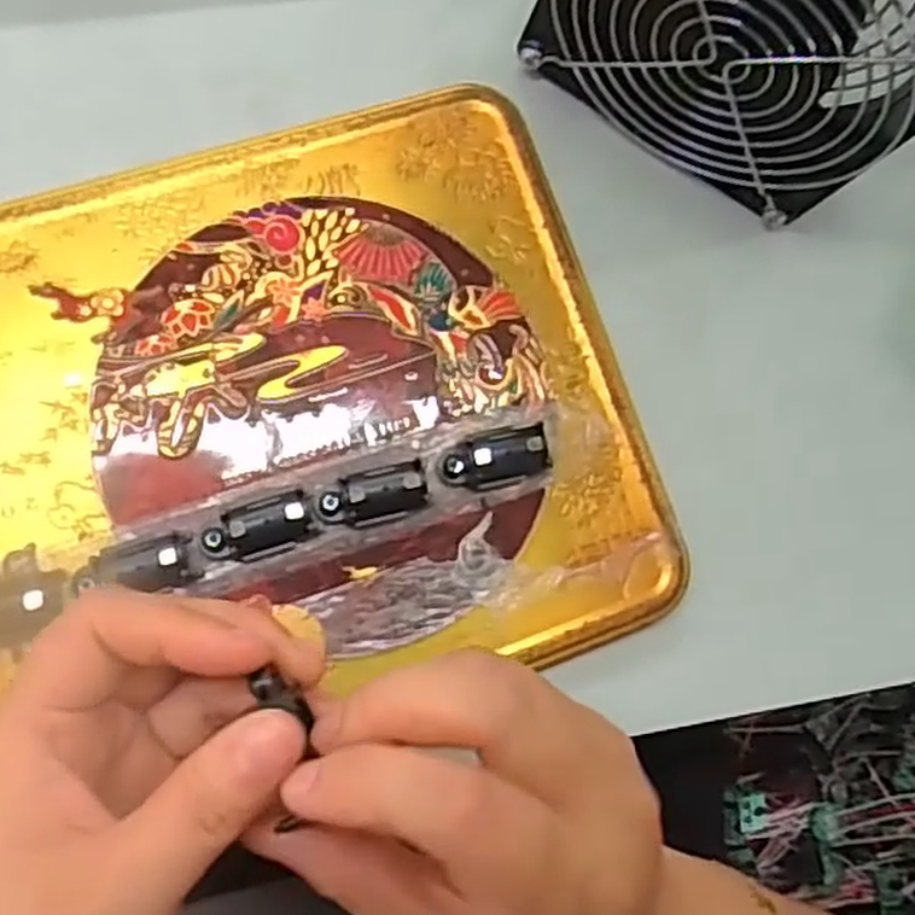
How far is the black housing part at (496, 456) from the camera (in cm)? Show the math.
Opposite edges: (440, 472), (548, 443)
True span ≈ 3.5 cm
Span in the image = √((548 − 440)² + (472 − 443)²) = 112 px
Focal length ≈ 930 px
Distance from the camera = focal length × true span / span in the image = 930 × 3.5 / 112 = 29.1 cm
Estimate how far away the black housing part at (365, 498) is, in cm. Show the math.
Opposite edges: (317, 509), (426, 484)
True span ≈ 3.5 cm
Span in the image = √((426 − 317)² + (509 − 484)²) = 112 px
Distance from the camera = focal length × true span / span in the image = 930 × 3.5 / 112 = 29.1 cm
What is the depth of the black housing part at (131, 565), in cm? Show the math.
Opposite edges: (75, 581), (192, 556)
True span ≈ 3.5 cm
Span in the image = √((192 − 75)² + (581 − 556)²) = 120 px
Distance from the camera = focal length × true span / span in the image = 930 × 3.5 / 120 = 27.1 cm
